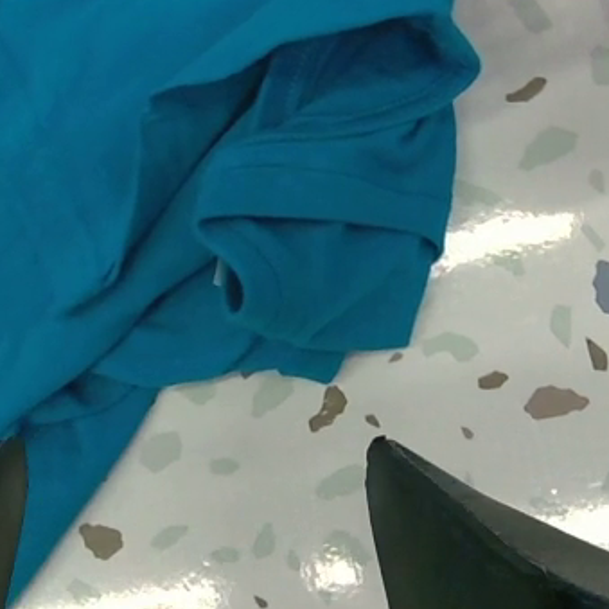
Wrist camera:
State the lateral offset of the teal-blue t-shirt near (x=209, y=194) with respect to the gripper tips. (in cm) Reply in plain English.
Answer:
Just about 0.4 cm to the right.
How far should the end effector advance along its axis to be level with the teal-blue t-shirt? (in cm) Reply in plain English.
Answer:
10.1 cm or so.
